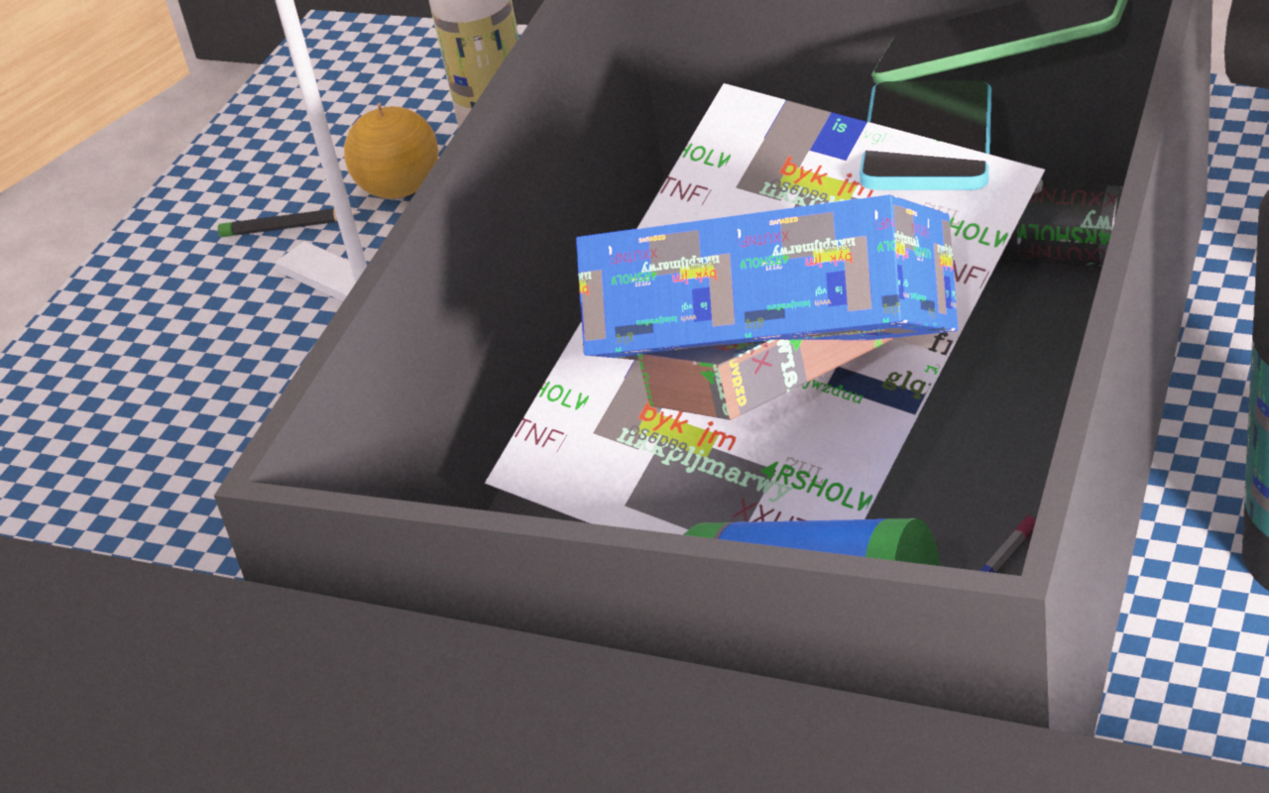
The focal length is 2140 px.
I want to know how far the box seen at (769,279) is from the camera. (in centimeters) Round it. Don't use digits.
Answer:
One hundred five centimetres
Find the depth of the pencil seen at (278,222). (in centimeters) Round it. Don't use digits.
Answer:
One hundred sixty centimetres
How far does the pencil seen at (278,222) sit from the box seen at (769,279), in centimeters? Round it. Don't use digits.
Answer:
Sixty-four centimetres
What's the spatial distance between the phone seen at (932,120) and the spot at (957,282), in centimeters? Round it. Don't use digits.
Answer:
Fourteen centimetres
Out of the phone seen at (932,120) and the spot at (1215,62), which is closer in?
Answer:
The phone seen at (932,120)
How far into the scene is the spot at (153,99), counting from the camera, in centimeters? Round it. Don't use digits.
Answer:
Three hundred thirty-one centimetres
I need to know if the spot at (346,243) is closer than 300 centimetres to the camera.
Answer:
Yep
